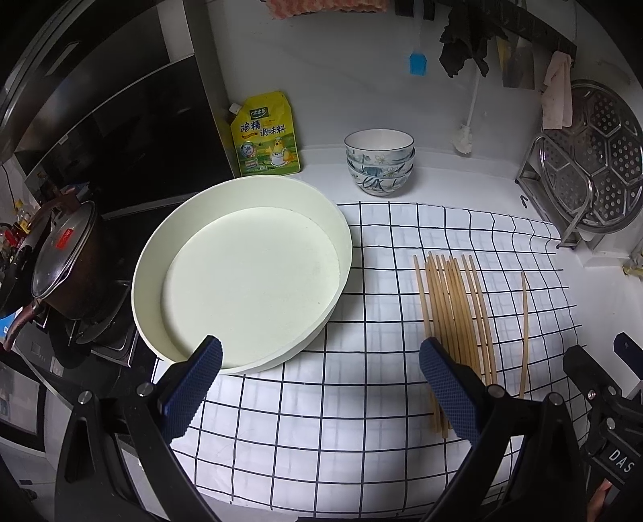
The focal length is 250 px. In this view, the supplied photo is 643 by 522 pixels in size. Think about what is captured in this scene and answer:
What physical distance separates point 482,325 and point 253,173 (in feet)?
1.629

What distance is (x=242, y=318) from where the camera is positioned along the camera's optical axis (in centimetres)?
28.5

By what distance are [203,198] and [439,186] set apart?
0.443 meters

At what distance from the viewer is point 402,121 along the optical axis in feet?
1.342

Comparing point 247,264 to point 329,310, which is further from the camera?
point 247,264

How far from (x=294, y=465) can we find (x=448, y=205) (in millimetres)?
476

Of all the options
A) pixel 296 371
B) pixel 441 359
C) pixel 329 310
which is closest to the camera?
pixel 441 359

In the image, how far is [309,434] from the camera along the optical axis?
0.738ft

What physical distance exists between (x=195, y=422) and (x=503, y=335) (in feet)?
1.375

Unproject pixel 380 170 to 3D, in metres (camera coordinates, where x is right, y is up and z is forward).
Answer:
(0.092, 0.155, 0.358)

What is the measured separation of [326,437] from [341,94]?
0.533 meters

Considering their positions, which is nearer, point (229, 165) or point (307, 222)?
point (307, 222)

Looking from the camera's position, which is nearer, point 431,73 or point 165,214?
point 431,73

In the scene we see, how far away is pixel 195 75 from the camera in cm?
26.4

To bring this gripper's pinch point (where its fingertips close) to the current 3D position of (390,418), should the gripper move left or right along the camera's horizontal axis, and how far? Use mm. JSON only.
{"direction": "right", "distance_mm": 76}

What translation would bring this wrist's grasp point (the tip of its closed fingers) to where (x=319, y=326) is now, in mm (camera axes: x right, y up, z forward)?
(-1, -19, 97)

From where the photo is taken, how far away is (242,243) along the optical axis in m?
0.351

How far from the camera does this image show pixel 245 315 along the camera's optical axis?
0.287 metres

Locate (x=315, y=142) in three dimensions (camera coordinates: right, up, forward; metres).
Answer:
(-0.013, 0.265, 0.465)

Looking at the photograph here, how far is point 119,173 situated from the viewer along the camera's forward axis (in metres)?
0.407

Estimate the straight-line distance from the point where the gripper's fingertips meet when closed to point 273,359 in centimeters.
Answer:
9.7

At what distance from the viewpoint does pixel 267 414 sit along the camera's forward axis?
23.9 centimetres

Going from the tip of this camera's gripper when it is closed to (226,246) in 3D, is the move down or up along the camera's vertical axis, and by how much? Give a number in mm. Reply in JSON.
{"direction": "up", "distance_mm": 69}

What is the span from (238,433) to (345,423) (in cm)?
12.2

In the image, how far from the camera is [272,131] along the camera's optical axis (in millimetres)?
422

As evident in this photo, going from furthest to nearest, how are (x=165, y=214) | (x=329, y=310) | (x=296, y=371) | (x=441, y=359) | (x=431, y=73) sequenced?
1. (x=165, y=214)
2. (x=431, y=73)
3. (x=296, y=371)
4. (x=329, y=310)
5. (x=441, y=359)

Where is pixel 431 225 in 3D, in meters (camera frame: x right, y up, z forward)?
(0.179, 0.072, 0.369)
